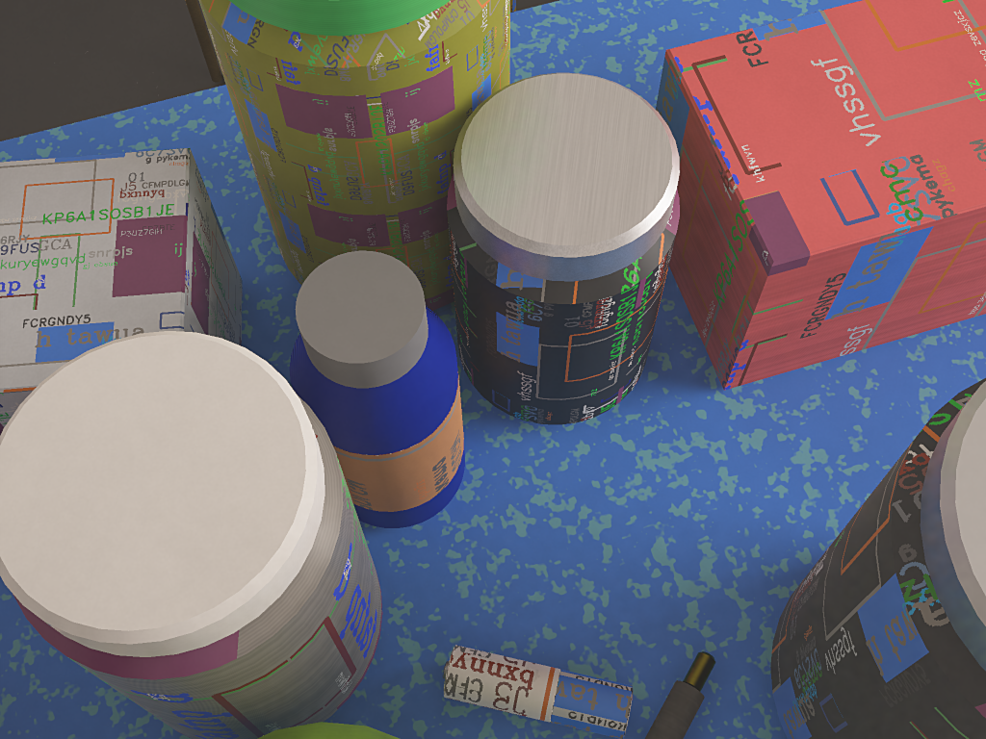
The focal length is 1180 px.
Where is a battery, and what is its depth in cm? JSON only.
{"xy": [537, 691], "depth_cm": 31.5}
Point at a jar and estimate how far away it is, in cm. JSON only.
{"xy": [560, 243], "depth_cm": 27.6}
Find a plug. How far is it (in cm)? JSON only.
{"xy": [683, 700], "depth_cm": 31.9}
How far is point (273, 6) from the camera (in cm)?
26.0
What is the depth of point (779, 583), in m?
0.342
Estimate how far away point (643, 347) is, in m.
0.342
